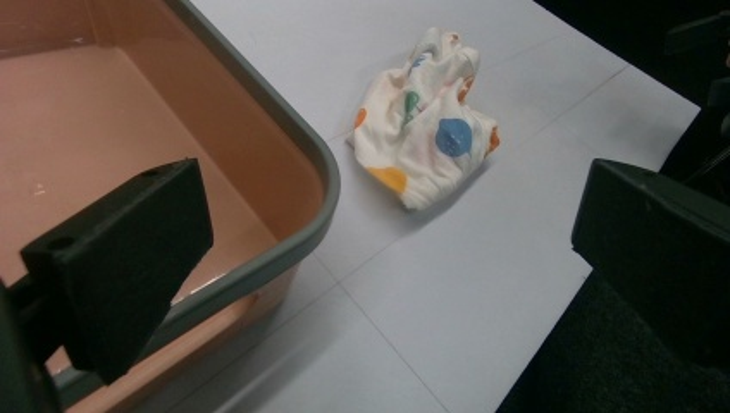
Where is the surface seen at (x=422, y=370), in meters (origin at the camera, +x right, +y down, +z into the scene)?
(0.032, 0.088, 0.199)

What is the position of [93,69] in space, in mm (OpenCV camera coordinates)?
(-189, -95, 259)

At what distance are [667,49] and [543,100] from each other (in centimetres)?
12.0

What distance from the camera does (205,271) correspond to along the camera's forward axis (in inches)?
7.89

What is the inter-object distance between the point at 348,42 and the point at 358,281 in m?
0.256

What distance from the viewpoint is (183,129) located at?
0.814 ft

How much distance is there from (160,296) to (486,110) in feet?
1.142

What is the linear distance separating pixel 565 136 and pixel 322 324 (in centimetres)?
31.5

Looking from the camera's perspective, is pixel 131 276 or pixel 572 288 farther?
pixel 572 288

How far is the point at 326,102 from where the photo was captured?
1.009ft

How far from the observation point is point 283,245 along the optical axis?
0.124 m

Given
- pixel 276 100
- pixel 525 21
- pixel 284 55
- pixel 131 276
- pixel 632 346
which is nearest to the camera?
pixel 131 276

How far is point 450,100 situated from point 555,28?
0.383m

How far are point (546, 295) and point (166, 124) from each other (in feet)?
0.920

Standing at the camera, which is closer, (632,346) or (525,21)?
(632,346)

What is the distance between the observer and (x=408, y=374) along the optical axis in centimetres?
19.6

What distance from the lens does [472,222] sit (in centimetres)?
27.0

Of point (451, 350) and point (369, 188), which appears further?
point (369, 188)

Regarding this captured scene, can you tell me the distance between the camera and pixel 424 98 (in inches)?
10.76

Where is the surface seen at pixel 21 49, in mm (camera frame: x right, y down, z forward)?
(-229, -105, 249)

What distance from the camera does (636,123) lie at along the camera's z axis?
0.430 metres

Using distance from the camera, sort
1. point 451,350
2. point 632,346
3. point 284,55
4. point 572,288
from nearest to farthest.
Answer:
point 451,350
point 632,346
point 572,288
point 284,55

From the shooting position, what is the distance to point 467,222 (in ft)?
0.882
